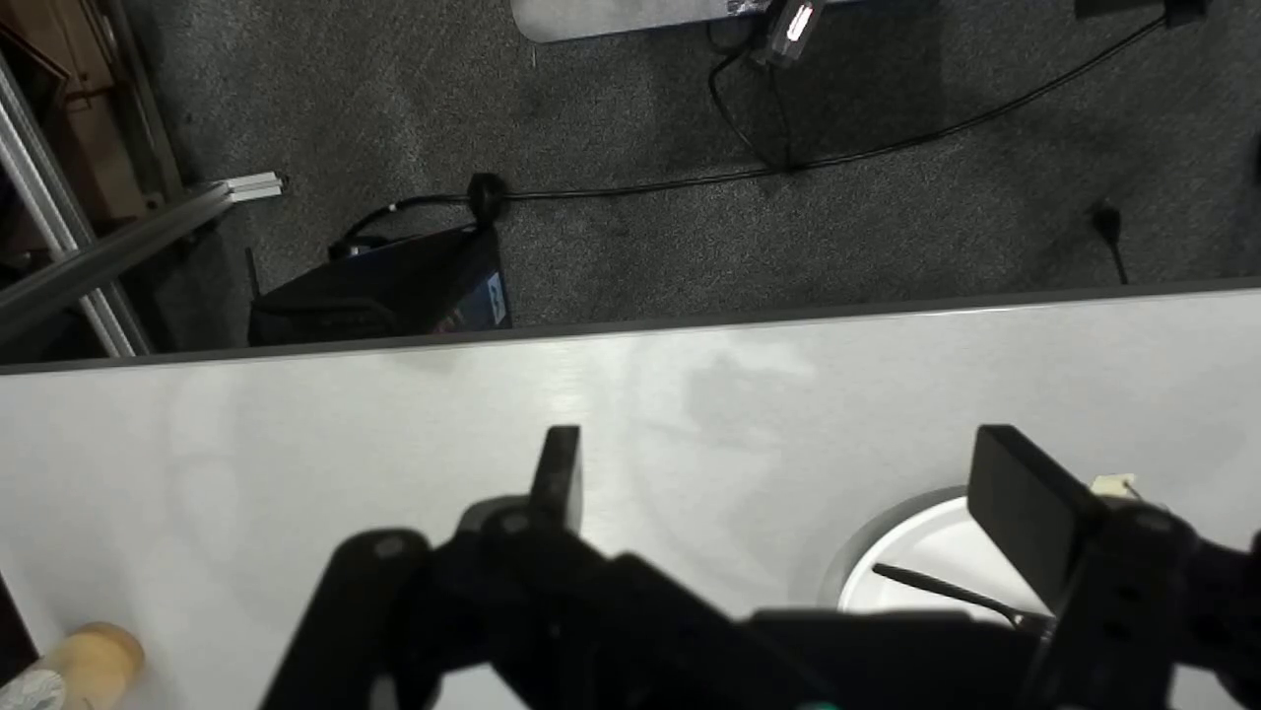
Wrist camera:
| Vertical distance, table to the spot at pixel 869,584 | 0.016 m |
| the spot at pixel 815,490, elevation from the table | 0.000 m |
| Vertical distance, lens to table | 0.481 m |
